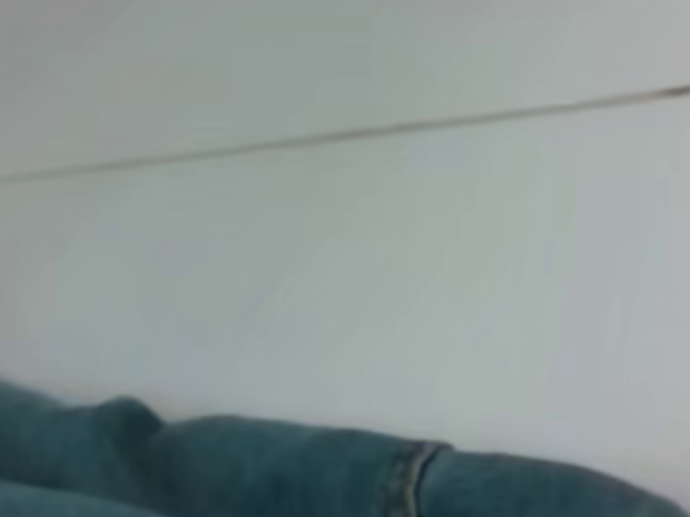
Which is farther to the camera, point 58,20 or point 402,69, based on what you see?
point 58,20

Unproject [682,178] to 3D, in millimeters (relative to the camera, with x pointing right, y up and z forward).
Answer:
(99, 24, 390)

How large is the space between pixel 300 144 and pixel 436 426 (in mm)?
190

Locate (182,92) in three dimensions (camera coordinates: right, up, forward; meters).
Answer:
(-0.079, 0.081, 0.623)

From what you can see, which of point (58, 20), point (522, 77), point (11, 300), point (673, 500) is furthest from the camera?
point (58, 20)

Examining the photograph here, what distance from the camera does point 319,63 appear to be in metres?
0.569

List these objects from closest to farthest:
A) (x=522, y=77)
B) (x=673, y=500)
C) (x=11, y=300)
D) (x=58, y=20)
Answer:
(x=673, y=500) → (x=522, y=77) → (x=11, y=300) → (x=58, y=20)

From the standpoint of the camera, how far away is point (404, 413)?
37.8 centimetres

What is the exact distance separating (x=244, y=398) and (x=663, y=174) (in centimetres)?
14.9

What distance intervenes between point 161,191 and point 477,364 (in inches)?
8.93

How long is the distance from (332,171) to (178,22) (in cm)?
23.3

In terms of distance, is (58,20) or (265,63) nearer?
(265,63)

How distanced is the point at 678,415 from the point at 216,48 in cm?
37.3

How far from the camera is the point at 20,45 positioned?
2.640 feet

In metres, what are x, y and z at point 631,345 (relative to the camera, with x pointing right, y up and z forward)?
(0.076, -0.023, 0.352)

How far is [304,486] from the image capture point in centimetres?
34.8

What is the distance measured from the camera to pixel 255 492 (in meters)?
0.358

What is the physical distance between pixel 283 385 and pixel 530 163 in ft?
0.362

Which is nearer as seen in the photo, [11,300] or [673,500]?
[673,500]

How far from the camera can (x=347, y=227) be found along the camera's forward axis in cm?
46.4

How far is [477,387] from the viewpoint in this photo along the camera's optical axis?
371 mm

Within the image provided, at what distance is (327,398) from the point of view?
40.1 centimetres

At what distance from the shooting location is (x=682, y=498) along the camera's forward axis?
310mm
